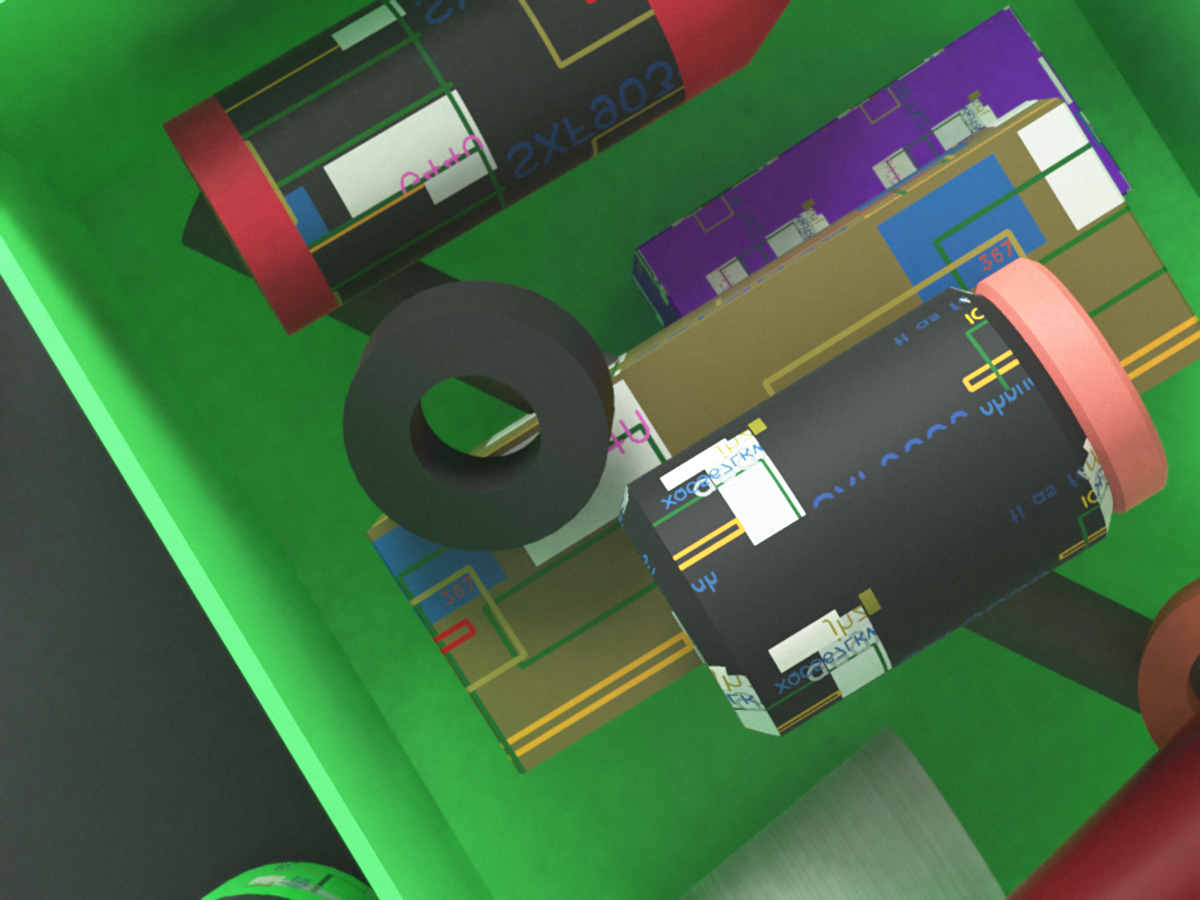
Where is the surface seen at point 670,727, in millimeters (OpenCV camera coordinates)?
(21, 83, 844)

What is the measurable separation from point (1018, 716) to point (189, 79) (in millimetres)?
307

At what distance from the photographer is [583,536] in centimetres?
71.5

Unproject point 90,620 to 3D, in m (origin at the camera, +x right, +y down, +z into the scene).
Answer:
(-0.153, 0.051, 0.849)

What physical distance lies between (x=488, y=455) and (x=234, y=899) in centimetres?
13.6

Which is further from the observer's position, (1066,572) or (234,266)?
(1066,572)

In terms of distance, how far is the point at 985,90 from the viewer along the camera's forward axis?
30.95 inches

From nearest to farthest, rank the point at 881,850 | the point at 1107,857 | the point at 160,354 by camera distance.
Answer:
the point at 1107,857, the point at 881,850, the point at 160,354

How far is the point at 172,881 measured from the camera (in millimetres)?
844

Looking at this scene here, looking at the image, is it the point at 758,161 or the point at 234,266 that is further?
the point at 758,161

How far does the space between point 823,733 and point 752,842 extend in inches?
2.37

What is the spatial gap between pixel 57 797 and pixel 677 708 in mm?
187

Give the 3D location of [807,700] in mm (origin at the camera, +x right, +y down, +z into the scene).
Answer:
(48, 58, 651)

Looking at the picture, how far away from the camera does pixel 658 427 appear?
71.1 cm

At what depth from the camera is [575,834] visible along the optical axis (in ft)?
2.761

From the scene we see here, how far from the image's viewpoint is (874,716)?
33.23 inches

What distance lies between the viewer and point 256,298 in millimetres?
852

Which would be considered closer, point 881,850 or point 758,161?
point 881,850

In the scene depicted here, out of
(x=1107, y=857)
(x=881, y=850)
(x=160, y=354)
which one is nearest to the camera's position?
(x=1107, y=857)

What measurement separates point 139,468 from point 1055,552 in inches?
8.29

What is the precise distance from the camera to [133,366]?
29.33 inches

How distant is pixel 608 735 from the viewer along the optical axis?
0.844m

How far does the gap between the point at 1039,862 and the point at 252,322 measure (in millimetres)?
286
